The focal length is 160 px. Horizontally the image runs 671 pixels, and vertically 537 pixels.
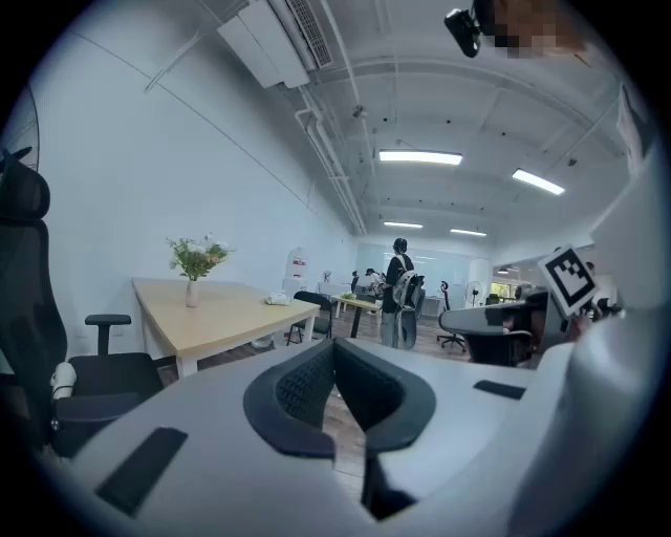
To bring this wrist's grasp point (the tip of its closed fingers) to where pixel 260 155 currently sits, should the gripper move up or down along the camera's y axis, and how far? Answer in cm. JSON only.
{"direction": "up", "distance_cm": 131.7}

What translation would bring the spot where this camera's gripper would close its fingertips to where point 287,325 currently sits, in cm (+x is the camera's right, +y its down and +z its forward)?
(-25.9, 28.0, 70.4)

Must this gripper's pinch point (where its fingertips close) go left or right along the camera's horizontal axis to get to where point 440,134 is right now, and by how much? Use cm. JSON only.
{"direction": "right", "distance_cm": 170.0}

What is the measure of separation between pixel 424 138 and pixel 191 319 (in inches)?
135.27

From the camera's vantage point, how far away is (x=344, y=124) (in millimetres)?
2129

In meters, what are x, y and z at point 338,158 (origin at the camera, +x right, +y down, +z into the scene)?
(0.071, -1.722, 2.283)

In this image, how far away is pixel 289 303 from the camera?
1043 mm

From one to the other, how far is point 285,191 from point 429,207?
4391 mm

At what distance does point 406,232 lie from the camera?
5186 mm

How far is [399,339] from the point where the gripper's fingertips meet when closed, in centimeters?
174.2

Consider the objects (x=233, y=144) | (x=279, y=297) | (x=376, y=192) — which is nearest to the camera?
(x=279, y=297)

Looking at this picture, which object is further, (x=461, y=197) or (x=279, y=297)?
(x=461, y=197)

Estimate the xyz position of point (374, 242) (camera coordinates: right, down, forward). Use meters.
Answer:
(1.446, -0.777, 5.430)

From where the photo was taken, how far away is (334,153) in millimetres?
2048

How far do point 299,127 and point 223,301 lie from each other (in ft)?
8.917

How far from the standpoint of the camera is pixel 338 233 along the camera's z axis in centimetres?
434.9

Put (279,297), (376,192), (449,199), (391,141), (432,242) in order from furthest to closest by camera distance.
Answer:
(432,242)
(449,199)
(376,192)
(391,141)
(279,297)

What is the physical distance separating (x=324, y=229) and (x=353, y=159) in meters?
1.677

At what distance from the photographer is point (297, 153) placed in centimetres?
213.9

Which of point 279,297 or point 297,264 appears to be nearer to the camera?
point 279,297

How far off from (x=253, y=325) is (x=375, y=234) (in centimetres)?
538.1

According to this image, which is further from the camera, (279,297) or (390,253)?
(390,253)

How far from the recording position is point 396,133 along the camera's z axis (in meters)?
2.058

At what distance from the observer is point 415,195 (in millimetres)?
4179

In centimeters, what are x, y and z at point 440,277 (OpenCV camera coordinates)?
(358.4, 42.4, 468.8)

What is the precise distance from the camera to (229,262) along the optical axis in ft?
4.627

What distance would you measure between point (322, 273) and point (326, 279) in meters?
0.263
